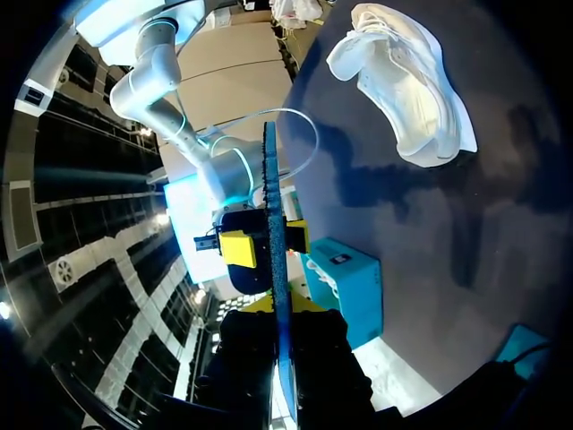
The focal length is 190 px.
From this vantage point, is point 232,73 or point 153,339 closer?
point 232,73

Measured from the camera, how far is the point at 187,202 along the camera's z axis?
1.588 m

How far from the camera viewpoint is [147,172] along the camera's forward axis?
200.30 inches

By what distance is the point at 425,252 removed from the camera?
0.936 feet

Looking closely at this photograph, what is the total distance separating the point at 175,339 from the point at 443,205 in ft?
23.324

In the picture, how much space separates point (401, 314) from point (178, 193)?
1.816m

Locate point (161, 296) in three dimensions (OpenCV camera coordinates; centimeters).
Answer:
(-394.0, 244.8, 475.8)

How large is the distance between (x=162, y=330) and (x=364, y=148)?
6559 mm

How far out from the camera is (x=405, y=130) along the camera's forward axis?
0.181 meters

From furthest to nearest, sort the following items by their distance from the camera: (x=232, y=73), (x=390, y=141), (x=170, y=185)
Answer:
(x=232, y=73)
(x=170, y=185)
(x=390, y=141)

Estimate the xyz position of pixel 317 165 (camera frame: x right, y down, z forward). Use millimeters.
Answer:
(120, -201, 677)

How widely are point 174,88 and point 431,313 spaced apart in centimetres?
75.8

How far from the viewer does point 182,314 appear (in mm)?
5500

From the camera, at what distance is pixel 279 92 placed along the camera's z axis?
1970 mm

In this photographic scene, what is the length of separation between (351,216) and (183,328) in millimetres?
7184

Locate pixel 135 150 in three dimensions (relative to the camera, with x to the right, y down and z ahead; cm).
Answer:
(-488.3, -224.0, 446.3)

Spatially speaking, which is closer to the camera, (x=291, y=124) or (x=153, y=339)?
(x=291, y=124)

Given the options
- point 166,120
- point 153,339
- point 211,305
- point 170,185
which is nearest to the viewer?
point 166,120

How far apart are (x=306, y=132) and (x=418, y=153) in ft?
1.888

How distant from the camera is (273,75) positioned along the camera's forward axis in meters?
1.901

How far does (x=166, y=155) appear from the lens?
178.4 cm

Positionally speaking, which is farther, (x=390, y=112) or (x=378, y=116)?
(x=378, y=116)

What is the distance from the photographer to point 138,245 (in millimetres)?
4301
